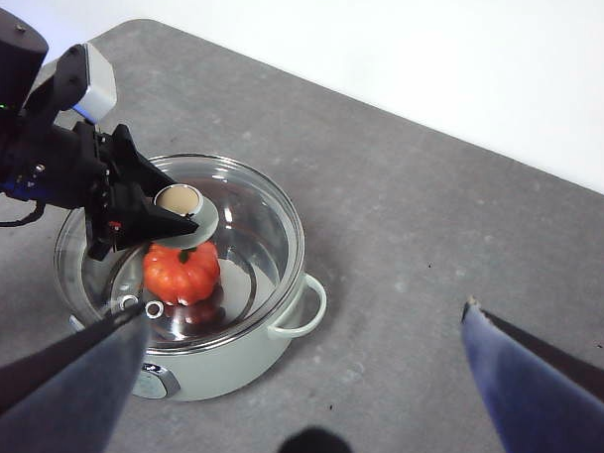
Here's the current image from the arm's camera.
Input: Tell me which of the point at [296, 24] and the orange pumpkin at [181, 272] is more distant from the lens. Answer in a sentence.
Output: The point at [296, 24] is further away.
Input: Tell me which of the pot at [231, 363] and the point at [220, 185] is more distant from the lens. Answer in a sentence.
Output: The point at [220, 185] is further away.
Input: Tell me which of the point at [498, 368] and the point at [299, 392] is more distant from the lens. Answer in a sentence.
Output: The point at [299, 392] is further away.
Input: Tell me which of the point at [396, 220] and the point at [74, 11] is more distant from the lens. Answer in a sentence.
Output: The point at [74, 11] is further away.
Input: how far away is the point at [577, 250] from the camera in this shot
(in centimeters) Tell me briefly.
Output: Around 64.3 centimeters.
